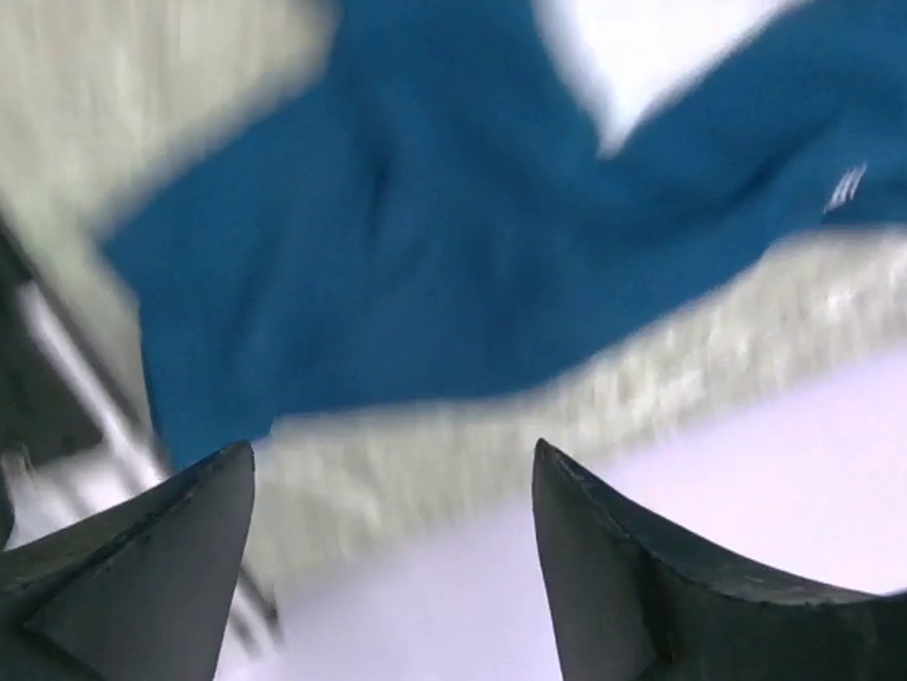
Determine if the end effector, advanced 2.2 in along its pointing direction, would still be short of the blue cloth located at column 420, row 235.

yes

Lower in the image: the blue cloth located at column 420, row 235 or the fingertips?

the fingertips

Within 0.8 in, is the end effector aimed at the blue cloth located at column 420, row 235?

no

